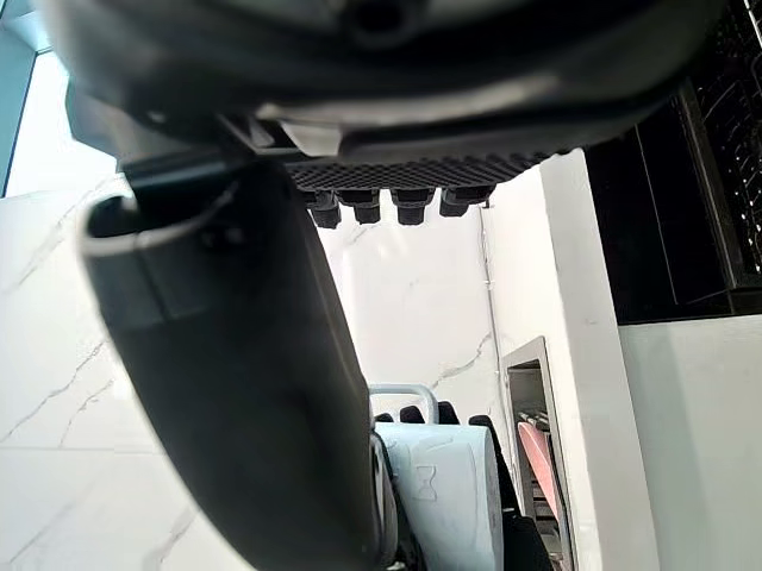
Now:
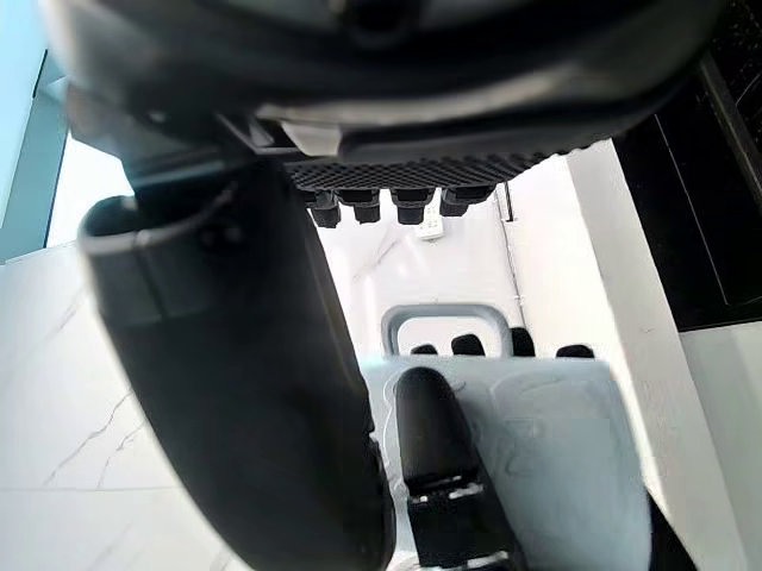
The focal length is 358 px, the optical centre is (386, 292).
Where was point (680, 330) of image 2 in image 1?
[620, 323]
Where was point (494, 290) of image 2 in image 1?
[468, 275]
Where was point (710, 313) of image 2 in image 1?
[650, 310]
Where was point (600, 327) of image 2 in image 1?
[551, 315]
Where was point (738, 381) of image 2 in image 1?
[668, 373]
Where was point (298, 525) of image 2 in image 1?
on the gripper
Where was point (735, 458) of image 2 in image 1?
[657, 442]
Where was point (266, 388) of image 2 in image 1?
on the gripper
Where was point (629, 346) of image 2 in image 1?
[573, 336]
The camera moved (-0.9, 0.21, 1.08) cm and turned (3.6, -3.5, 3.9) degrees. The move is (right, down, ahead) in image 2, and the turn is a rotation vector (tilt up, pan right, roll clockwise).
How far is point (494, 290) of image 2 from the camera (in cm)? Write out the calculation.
Same point in image 1: (468, 275)
Lens distortion: small
Corrected for the turn = (468, 275) rotated by (-3.6, 3.5, -3.9) degrees = (491, 291)
Shift in x = 491 - 494 = -3 px, too small to triangulate
Depth by eye ~ 84.5 cm
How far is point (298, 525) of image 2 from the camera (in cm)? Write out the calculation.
Same point in image 1: it moves with the camera, so can't triangulate
Depth by eye ~ 6.8 cm
